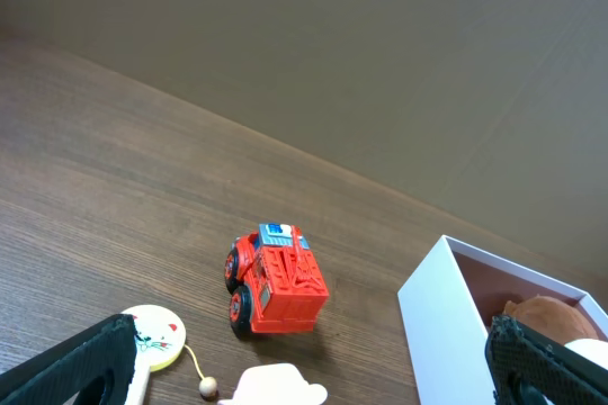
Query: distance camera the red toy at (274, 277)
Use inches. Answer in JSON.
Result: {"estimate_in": 10.2}
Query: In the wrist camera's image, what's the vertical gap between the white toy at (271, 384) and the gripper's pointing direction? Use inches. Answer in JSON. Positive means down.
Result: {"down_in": 4.8}
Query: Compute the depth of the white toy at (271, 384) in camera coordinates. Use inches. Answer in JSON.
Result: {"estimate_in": 8.6}
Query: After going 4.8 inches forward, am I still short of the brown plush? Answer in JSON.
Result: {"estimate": true}
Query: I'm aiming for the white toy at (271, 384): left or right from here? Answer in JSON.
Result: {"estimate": "left"}
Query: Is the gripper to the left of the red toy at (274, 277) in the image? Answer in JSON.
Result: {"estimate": false}
